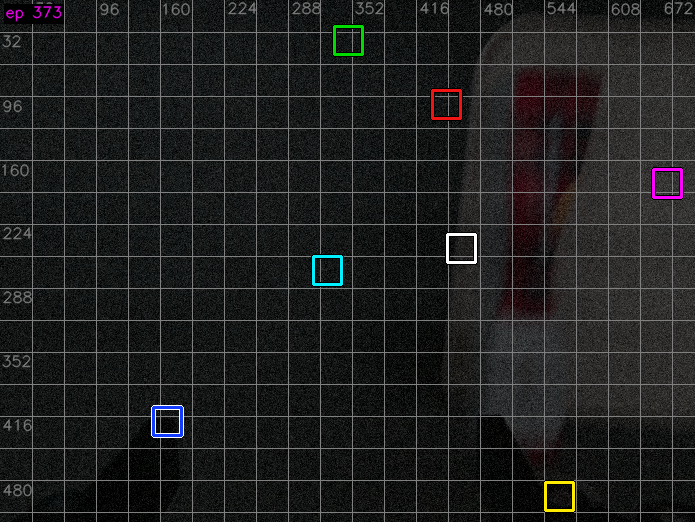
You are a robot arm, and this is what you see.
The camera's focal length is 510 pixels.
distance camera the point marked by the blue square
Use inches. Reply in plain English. Depth: 5.8 inches.
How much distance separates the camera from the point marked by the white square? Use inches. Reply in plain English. 14.0 inches.
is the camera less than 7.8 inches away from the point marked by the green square no
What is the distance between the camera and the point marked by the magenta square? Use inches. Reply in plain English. I'd estimate 13.4 inches.
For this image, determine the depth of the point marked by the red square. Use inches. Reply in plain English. Maybe 13.3 inches.
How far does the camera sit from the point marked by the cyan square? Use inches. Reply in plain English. About 14.5 inches.
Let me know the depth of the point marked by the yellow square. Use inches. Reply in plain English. Close to 4.0 inches.
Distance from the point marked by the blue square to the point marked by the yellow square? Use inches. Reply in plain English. Estimated: 4.1 inches.
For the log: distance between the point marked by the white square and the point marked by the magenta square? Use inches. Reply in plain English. Roughly 5.7 inches in a straight line.
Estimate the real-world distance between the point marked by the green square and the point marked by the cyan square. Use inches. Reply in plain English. I'd say 6.1 inches.
